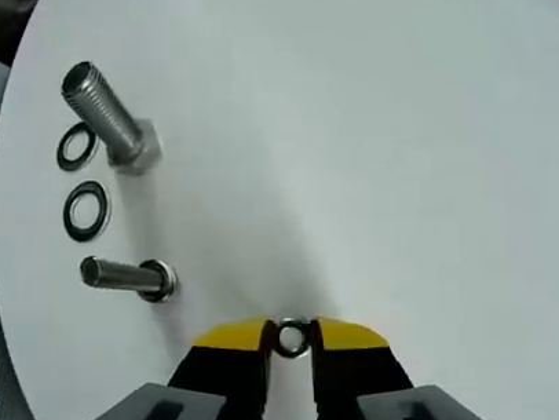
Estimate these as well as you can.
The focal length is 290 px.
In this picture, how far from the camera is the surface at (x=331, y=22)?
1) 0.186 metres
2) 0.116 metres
1)
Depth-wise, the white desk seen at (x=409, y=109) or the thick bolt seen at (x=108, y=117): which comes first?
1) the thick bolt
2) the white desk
1)
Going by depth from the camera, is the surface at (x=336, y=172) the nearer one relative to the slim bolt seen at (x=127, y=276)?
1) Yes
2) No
2)
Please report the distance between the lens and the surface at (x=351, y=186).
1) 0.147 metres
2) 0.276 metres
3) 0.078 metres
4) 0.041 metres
1)
